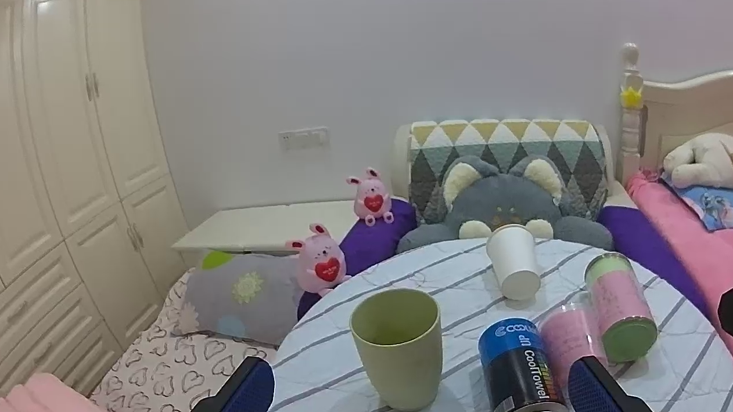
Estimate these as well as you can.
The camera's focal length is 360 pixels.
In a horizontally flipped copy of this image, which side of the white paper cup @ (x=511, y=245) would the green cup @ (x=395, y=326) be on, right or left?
Right
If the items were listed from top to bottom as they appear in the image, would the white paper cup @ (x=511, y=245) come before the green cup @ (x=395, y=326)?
Yes
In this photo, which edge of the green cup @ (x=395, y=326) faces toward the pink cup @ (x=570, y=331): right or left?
Right
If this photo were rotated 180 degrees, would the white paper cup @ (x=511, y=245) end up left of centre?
Yes
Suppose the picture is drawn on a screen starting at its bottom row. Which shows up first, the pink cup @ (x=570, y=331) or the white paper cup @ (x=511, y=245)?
The pink cup
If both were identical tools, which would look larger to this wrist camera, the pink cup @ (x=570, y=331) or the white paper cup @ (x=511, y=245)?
The pink cup
